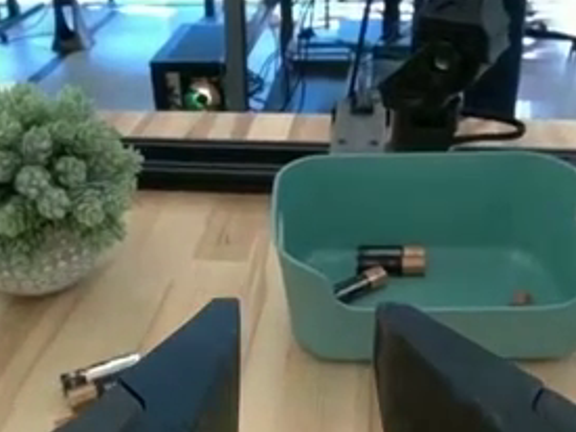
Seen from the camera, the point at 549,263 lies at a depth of 48.3 centimeters.
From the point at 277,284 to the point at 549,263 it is 19.1 centimeters.
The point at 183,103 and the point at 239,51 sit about 32.9 centimeters from each other.
